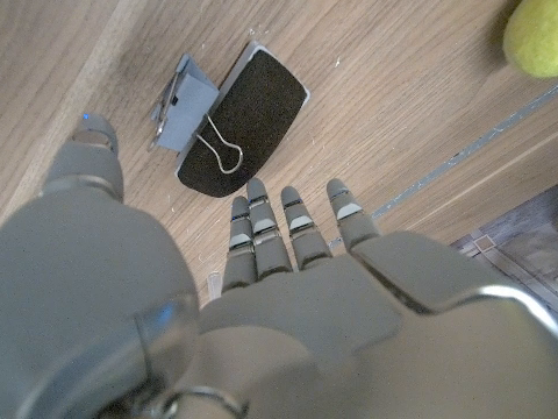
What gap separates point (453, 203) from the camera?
1.417 ft

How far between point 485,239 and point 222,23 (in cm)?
59.3

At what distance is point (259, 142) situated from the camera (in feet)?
0.650

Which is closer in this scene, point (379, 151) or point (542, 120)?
point (379, 151)

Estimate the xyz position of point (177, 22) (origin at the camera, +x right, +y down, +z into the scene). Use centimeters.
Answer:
(-6.3, -10.4, 15.4)

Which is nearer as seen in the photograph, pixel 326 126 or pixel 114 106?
pixel 114 106

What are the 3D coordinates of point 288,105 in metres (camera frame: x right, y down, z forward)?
(0.006, -0.068, 0.189)

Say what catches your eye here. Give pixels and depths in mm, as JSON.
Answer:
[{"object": "black eraser", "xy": [244, 120], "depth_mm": 183}]

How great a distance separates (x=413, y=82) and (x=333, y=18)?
10.2 centimetres

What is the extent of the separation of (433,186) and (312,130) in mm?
228

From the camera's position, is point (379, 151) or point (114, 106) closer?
point (114, 106)

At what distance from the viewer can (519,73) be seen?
0.283 m

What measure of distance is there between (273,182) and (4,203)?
23.5cm

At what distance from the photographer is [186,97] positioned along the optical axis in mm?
156

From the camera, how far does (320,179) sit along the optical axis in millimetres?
295

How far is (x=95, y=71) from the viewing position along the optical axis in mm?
155

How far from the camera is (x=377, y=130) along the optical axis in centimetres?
27.2

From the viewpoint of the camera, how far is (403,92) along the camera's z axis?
0.250 m
